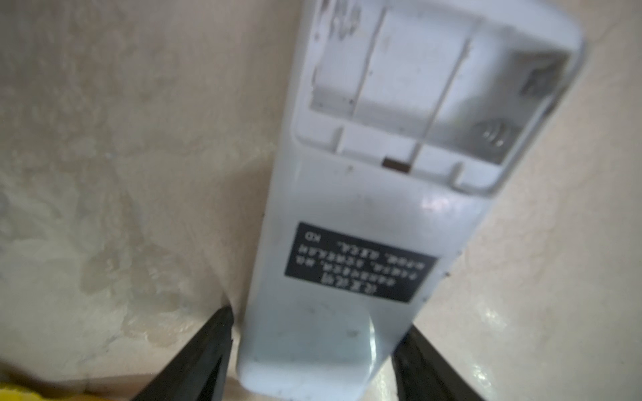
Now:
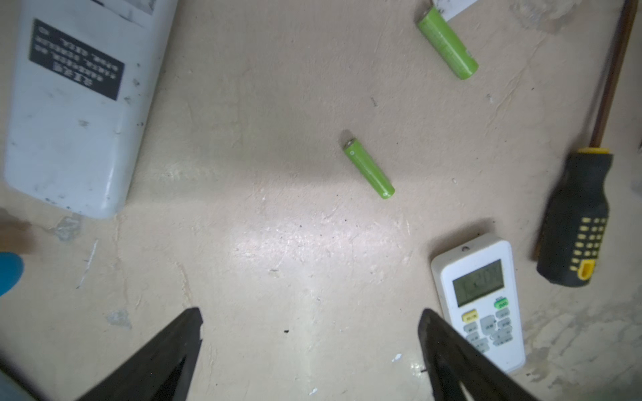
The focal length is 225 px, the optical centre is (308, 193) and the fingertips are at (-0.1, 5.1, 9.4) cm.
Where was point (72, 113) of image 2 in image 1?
[337, 326]
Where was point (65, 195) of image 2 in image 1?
[312, 396]
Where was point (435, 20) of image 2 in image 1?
out of view
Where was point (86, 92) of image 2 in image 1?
[364, 301]
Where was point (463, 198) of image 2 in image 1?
out of view
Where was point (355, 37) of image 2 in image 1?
out of view
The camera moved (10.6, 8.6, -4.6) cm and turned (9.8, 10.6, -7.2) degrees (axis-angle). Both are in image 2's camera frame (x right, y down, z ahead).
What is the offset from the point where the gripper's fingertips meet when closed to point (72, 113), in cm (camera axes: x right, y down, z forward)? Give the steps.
Same point in image 1: (337, 326)
Lens distortion: small
Corrected for the turn = (337, 326) rotated by (-9.8, -10.6, 7.2) degrees = (275, 385)
Parallax in y = 385 - 113 = 272 px
Pixels from centre = 385 - 193 = 192 px
Depth = (focal length * move down - pixels from centre * move ahead) / parallax = (225 * 8.6 - 192 * (-4.6)) / 272 = (1935 - (-883.2)) / 272 = 2818.2 / 272 = 10.4 cm
Right of the camera: about -11.0 cm
Down from the camera: about -3.5 cm
From the fingertips = (right, down, depth) - fingertips = (-11.0, -3.5, 10.4) - (-0.1, 5.1, 9.4) = (-10.9, -8.6, 1.0) cm
Between the fingers? no
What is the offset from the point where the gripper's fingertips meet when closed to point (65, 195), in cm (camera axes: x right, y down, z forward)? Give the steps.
Same point in image 1: (312, 396)
Lens distortion: small
Corrected for the turn = (312, 396) rotated by (-9.8, -10.6, 7.2) degrees = (232, 483)
Parallax in y = 483 - 195 = 288 px
Pixels from centre = 483 - 193 = 290 px
Depth = (focal length * move down - pixels from centre * move ahead) / parallax = (225 * 8.6 - 290 * (-4.6)) / 288 = (1935 - (-1334)) / 288 = 3269 / 288 = 11.4 cm
Right of the camera = (x - centre x) * depth / focal length = (65 - 308) * 11.4 / 225 = -12.3 cm
Down from the camera = (y - centre y) * depth / focal length = (195 - 193) * 11.4 / 225 = 0.1 cm
From the fingertips = (right, down, depth) - fingertips = (-12.3, 0.1, 11.4) - (-0.1, 5.1, 9.4) = (-12.2, -5.0, 2.0) cm
Between the fingers? no
